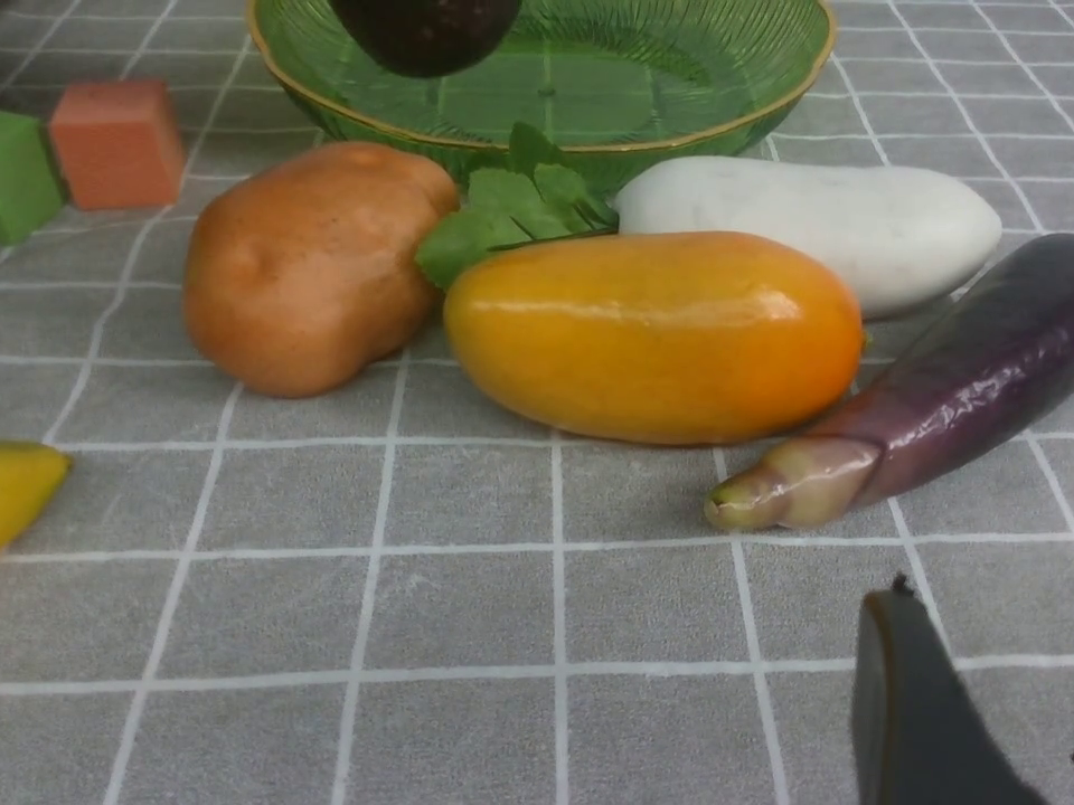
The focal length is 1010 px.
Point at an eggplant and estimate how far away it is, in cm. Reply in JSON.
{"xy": [1010, 350], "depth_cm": 28.8}
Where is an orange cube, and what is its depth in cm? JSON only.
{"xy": [115, 138], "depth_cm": 36.7}
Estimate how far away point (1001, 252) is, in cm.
38.8
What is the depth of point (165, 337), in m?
0.329
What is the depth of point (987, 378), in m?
0.282
